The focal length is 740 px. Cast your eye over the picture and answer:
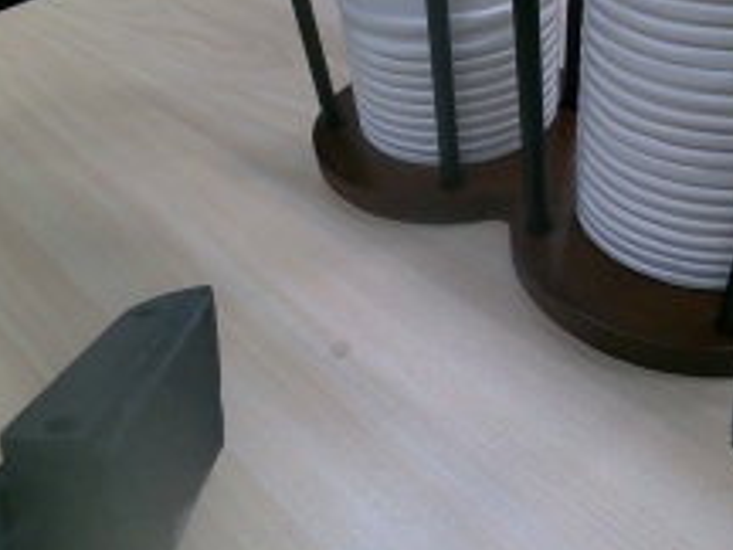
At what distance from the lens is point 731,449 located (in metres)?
0.17

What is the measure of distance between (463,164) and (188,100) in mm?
160

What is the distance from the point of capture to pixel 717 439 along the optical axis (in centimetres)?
17.3

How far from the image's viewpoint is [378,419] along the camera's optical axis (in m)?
0.20

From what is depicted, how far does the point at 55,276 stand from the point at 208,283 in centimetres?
5.9

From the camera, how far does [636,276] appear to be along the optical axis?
0.659 ft

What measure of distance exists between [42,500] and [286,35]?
13.95 inches

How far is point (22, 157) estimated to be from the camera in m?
0.34

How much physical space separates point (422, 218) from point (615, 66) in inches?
3.69

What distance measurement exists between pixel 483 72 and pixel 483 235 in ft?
0.17

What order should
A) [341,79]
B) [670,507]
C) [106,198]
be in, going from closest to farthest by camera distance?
[670,507]
[106,198]
[341,79]

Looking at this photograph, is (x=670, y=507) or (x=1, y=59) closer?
(x=670, y=507)

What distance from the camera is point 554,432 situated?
0.601 ft

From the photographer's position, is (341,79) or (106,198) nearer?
(106,198)

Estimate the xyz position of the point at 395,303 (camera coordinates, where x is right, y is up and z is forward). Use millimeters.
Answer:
(9, -9, 228)

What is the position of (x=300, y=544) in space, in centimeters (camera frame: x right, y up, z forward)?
(-1.5, -6.3, 17.3)

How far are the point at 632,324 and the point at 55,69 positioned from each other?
343mm

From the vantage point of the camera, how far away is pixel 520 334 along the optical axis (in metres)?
0.21

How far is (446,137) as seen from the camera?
9.21 inches

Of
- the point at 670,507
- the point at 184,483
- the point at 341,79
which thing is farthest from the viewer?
the point at 341,79

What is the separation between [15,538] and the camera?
0.229 feet

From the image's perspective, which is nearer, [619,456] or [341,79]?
[619,456]

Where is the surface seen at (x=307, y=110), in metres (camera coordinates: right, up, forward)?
(-0.025, 0.073, 0.329)
